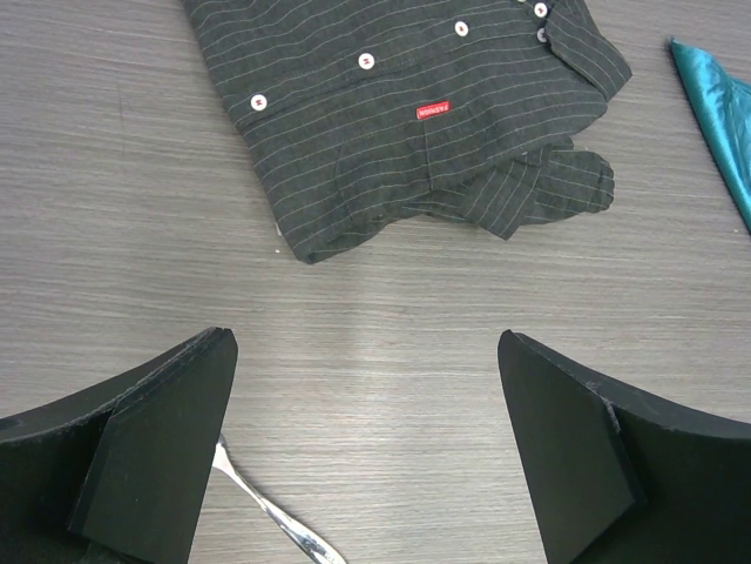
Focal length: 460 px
the small red tag L/R	right
sideways move to the cloth at (x=324, y=82) (meters)	left: 0.033
L/R offset to the silver fork (meters)	left: 0.063
